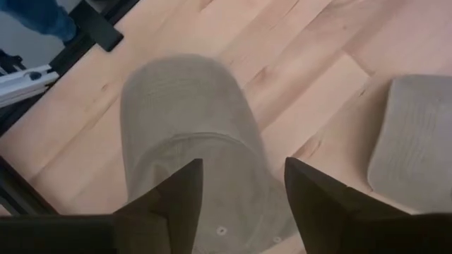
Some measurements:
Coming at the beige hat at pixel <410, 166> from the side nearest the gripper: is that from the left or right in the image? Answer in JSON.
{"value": "left"}
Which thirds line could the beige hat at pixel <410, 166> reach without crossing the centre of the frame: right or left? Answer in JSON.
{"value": "right"}
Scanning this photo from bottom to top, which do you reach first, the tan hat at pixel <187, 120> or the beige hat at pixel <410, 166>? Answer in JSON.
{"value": "the beige hat"}
